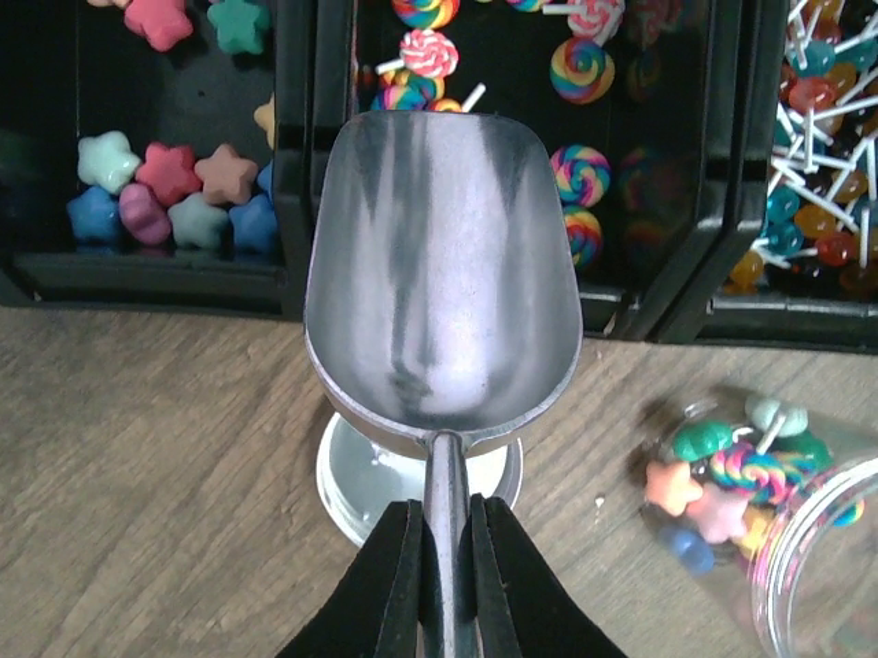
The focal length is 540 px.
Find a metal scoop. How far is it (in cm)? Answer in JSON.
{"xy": [443, 321], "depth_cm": 11.3}
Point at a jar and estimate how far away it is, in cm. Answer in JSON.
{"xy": [763, 483], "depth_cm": 22.2}
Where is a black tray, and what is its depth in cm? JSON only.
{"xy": [84, 78], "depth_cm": 21.5}
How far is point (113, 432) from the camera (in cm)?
23.2
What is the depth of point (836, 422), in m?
0.244
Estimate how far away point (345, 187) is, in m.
0.122
